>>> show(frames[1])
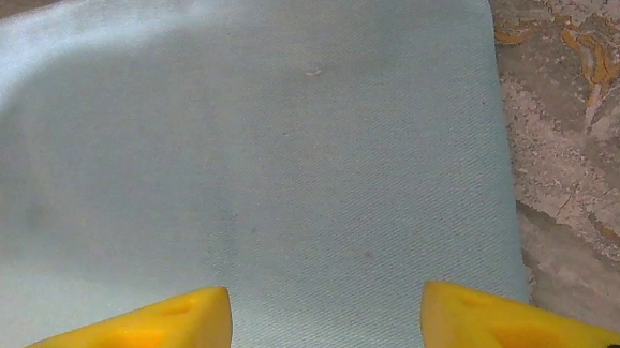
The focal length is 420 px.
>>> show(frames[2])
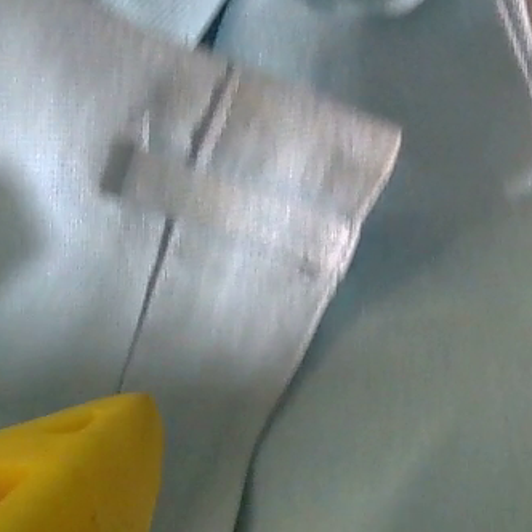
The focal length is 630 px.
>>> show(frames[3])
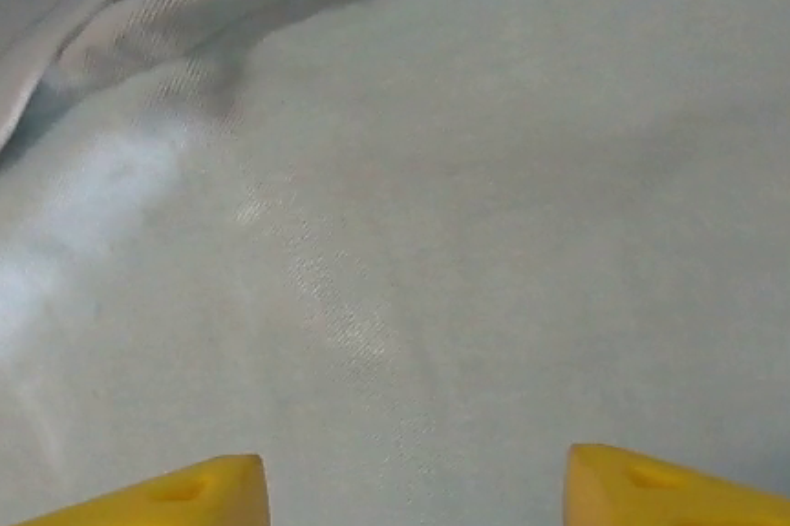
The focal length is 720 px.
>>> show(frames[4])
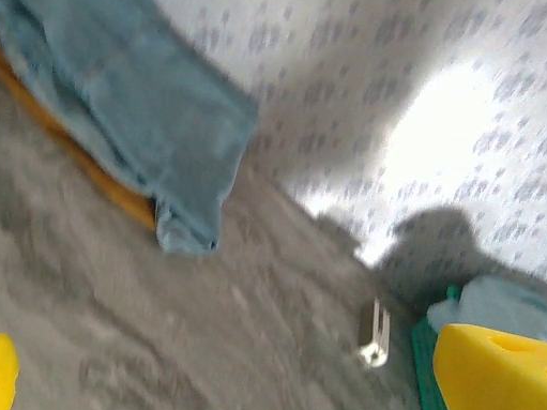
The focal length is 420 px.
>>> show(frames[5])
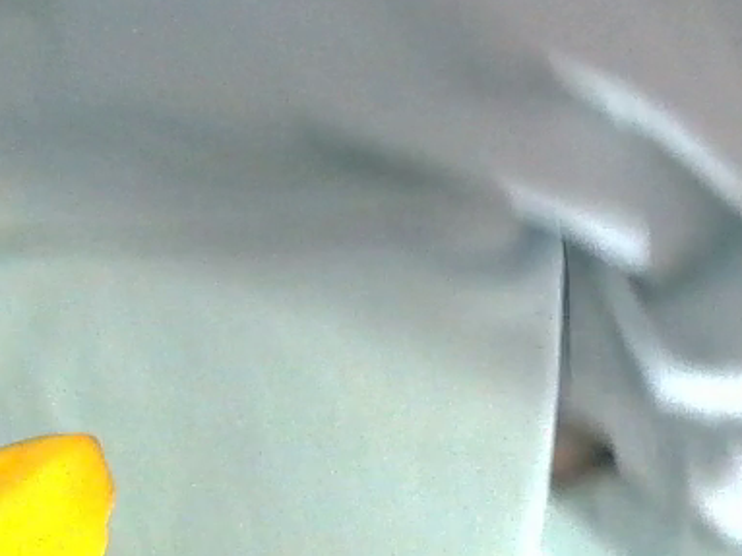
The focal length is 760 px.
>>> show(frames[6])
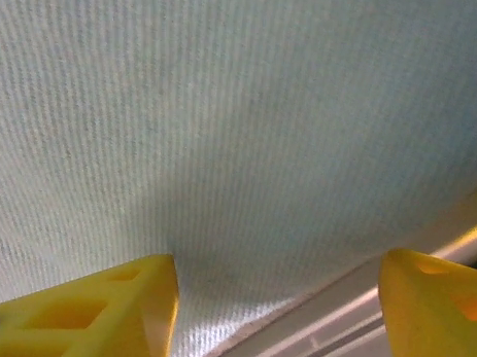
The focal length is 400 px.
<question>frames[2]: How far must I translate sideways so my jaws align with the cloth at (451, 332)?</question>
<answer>0.8 in right</answer>
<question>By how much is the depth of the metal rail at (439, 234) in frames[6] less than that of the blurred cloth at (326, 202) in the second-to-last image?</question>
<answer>7.1 in</answer>
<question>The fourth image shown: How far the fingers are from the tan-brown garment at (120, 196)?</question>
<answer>14.9 in</answer>
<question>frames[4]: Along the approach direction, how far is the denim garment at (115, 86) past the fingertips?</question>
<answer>15.4 in</answer>
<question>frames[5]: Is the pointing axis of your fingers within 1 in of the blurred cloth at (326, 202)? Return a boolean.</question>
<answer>false</answer>
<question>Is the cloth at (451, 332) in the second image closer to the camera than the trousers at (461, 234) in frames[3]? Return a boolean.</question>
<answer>true</answer>
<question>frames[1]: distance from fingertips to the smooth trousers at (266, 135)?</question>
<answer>5.4 in</answer>
